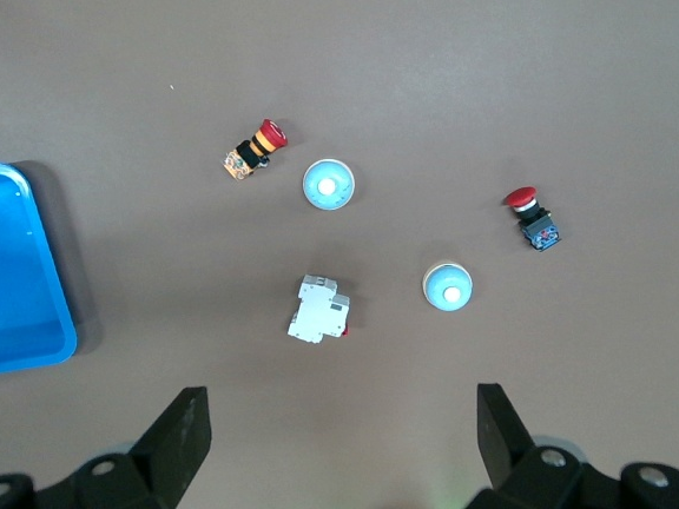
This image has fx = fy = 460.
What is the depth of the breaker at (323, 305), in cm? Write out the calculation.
True size ≈ 8.3 cm
Edges: (313, 342), (331, 280)
Size in pixels = sqrt((331 - 313)^2 + (342 - 280)^2) = 65 px
Depth = focal length * true size / size in pixels = 460 * 8.3 / 65 = 58.7 cm
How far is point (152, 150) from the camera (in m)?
0.567
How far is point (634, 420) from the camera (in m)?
0.657
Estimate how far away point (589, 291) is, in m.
0.616
